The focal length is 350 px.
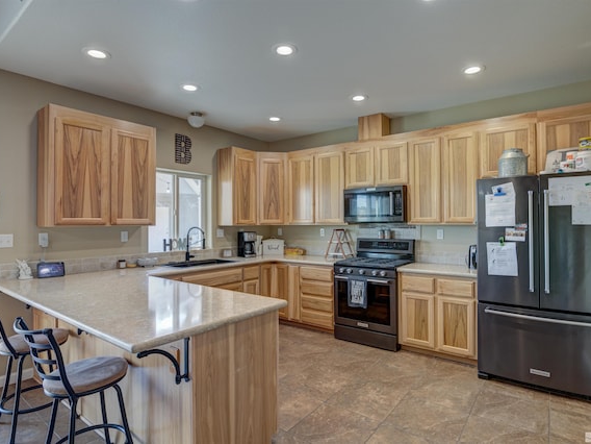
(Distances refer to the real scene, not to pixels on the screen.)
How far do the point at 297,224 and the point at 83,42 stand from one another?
326cm

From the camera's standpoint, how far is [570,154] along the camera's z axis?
276cm

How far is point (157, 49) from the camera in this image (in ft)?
8.57

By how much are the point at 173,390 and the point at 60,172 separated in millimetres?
2266

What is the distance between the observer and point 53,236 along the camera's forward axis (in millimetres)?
3235

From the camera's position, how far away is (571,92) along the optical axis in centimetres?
335

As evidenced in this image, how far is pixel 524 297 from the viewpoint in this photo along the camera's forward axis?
9.34 feet

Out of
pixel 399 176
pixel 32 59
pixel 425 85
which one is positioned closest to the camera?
pixel 32 59

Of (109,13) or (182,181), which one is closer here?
(109,13)

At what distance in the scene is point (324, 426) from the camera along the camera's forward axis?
2345 mm

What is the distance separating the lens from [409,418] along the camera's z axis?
2440 mm

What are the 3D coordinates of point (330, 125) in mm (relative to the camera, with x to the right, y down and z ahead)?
(481, -1329, 4798)

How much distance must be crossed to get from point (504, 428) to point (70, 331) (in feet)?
9.99

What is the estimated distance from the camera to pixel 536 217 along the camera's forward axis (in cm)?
278

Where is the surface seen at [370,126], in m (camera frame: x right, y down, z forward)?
(0.93, -1.17, 4.27)

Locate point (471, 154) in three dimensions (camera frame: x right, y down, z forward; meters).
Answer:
(1.81, -0.69, 3.58)

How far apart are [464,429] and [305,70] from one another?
9.70 ft

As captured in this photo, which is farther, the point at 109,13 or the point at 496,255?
the point at 496,255

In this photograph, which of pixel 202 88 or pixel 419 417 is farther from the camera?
pixel 202 88

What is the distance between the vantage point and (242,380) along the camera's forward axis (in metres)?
1.91

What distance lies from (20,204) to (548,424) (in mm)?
4437

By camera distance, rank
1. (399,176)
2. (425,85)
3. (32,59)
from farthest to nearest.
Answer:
(399,176), (425,85), (32,59)

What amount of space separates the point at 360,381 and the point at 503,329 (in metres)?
1.29
